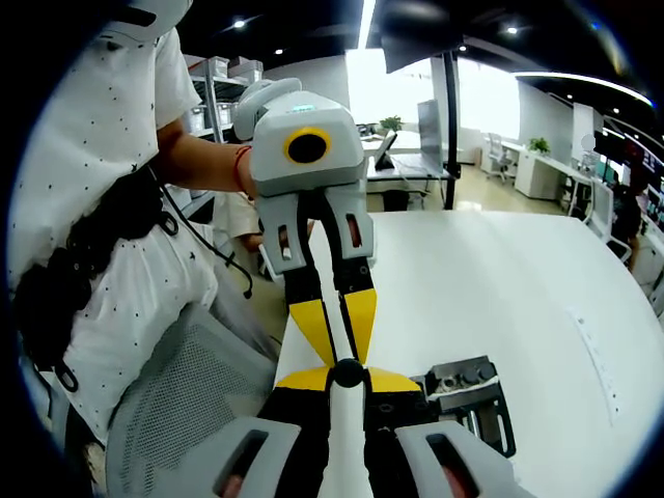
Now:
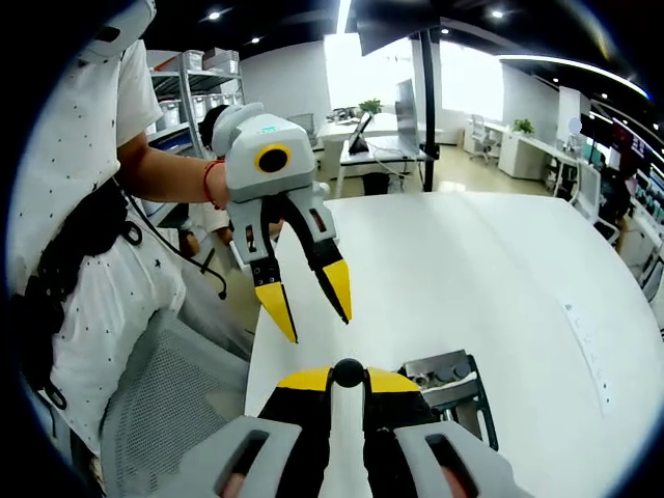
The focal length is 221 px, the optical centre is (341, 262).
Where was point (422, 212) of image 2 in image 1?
[444, 228]
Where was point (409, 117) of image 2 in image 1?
[431, 136]
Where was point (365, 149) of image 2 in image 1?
[391, 166]
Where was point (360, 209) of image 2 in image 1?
[385, 223]
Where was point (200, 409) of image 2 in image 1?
[222, 406]
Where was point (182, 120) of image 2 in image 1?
[206, 126]
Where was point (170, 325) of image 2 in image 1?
[201, 319]
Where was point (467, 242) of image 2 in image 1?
[487, 257]
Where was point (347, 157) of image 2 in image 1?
[373, 172]
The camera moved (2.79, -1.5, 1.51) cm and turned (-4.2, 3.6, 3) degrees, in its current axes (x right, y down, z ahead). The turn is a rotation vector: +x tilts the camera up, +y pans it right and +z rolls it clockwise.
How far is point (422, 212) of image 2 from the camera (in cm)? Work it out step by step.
In image 1: (444, 228)
Lens distortion: too large to triangulate
Estimated depth ≈ 54.9 cm
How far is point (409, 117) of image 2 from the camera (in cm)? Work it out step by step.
In image 1: (431, 136)
Lens distortion: too large to triangulate
Estimated depth ≈ 57.6 cm
